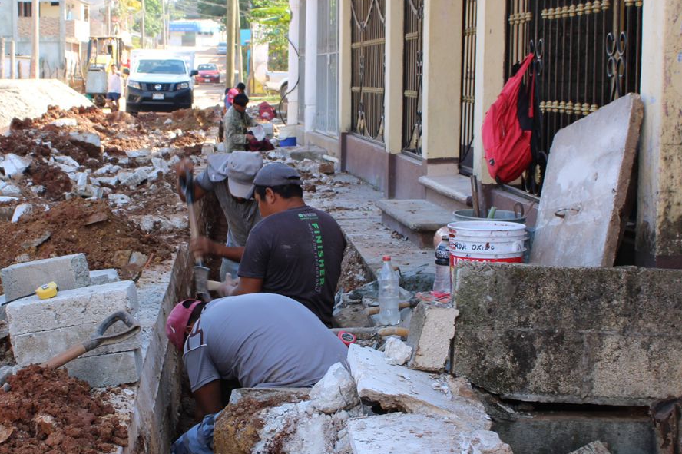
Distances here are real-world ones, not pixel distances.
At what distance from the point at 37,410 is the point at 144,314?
1845 mm

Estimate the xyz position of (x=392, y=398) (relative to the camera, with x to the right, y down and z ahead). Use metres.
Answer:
(0.19, 0.62, 3.86)

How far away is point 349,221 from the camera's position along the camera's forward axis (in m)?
9.26

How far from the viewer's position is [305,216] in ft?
18.3

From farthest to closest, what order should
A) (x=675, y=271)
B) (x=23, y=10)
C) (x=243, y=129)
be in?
1. (x=23, y=10)
2. (x=243, y=129)
3. (x=675, y=271)

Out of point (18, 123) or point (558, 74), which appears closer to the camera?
point (558, 74)

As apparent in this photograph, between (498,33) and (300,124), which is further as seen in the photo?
(300,124)

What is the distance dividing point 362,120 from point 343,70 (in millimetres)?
1581

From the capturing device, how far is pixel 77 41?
54.7 metres

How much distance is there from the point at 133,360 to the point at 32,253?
121 inches

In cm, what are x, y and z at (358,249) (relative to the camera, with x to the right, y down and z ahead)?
(12, 16, 769)

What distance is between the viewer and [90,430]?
11.8 ft

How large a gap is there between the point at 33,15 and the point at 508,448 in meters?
35.8

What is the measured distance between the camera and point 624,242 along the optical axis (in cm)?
506

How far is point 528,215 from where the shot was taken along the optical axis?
644cm

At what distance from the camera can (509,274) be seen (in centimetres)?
423

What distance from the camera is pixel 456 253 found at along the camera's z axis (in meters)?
5.04

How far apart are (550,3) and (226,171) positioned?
2311mm

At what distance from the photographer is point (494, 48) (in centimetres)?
774

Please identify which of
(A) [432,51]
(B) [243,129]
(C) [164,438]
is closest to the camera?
(C) [164,438]

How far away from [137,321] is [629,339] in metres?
1.95

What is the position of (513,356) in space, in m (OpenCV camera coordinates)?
(0.68, 0.51, 4.26)

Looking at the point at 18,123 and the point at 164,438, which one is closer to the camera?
the point at 164,438
